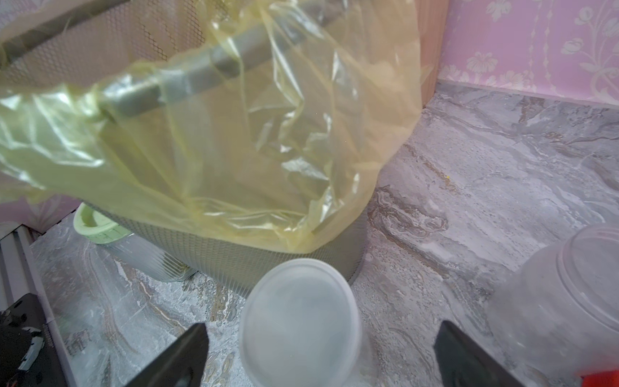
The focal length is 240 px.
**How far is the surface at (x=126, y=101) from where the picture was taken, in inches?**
Close to 2.6 in.

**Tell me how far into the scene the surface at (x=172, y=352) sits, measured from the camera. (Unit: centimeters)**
Looks like 7.7 cm.

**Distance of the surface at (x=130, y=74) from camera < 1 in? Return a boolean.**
false

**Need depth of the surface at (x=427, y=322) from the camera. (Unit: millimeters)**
I'd say 248 mm.

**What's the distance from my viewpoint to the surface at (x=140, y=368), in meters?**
Looks like 0.288 m.

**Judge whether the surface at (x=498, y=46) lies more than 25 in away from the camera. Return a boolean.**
false

